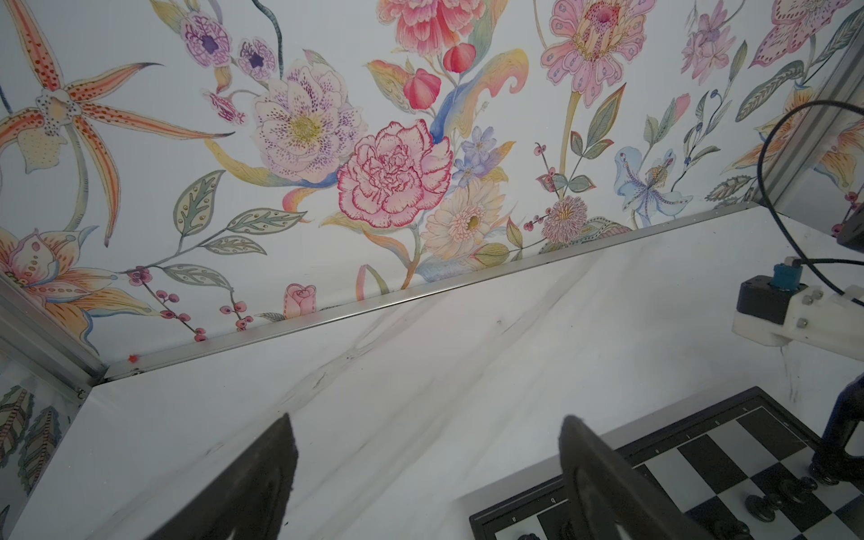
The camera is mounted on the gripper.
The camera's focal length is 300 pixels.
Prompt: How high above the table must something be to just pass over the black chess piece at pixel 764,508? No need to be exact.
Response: Approximately 33 millimeters

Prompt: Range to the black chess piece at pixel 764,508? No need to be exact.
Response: Approximately 229 millimeters

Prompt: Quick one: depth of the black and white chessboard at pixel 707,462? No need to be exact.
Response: Approximately 260 millimeters

